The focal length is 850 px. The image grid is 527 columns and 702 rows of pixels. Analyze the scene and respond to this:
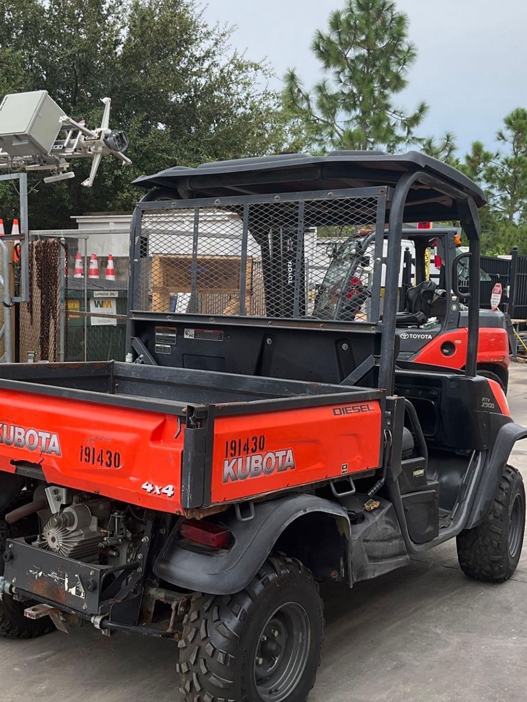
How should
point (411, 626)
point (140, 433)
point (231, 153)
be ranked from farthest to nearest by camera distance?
point (231, 153), point (411, 626), point (140, 433)

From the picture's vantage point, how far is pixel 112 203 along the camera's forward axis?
19096mm

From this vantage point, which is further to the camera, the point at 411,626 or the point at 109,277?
the point at 109,277

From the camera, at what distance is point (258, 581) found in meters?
3.19

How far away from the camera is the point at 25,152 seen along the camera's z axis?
9135mm

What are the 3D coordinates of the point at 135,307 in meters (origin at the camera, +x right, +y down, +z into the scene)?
(-0.72, -0.25, 4.78)

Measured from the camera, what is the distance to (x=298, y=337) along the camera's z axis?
4.27m

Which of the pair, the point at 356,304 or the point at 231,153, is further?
the point at 231,153

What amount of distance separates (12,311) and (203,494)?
8.68m

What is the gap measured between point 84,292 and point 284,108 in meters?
13.9

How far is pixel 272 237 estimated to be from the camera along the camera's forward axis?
4.34m

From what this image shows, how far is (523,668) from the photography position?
13.1 ft

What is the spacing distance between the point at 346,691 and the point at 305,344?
64.1 inches

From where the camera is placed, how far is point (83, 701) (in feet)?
11.5

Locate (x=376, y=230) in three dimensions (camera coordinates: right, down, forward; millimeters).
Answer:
(516, -552, 3942)

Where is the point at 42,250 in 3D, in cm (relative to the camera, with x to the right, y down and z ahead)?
(-292, -133, 1111)

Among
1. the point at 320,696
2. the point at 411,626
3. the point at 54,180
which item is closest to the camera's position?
the point at 320,696

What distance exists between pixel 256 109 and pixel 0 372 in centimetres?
1722

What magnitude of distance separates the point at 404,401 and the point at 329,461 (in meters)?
0.74

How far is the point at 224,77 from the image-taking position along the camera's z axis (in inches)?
789

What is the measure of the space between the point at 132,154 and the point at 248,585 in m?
16.5

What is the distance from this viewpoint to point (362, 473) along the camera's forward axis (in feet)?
12.3

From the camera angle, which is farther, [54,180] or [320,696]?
[54,180]
